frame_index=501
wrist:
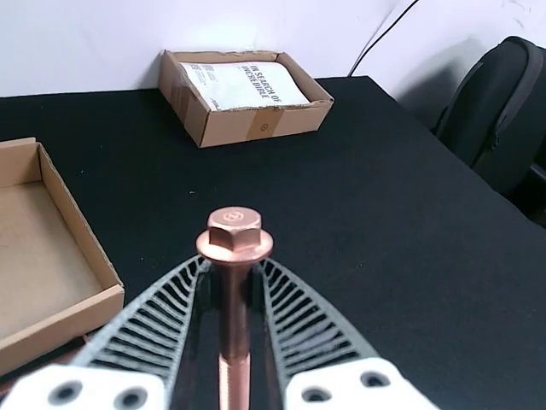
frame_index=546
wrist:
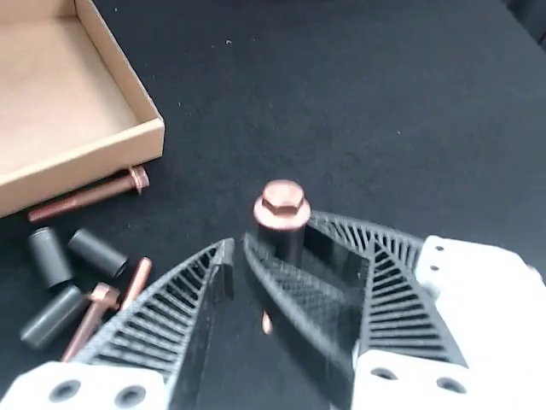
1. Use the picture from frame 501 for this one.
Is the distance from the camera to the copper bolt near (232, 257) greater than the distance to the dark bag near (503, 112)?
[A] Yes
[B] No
[B]
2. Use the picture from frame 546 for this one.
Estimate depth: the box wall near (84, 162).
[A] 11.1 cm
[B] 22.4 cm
[B]
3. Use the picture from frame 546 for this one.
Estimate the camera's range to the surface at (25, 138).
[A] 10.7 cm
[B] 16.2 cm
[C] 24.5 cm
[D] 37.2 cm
[C]
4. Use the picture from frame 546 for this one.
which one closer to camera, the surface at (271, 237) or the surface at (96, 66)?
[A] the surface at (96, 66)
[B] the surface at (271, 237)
[B]
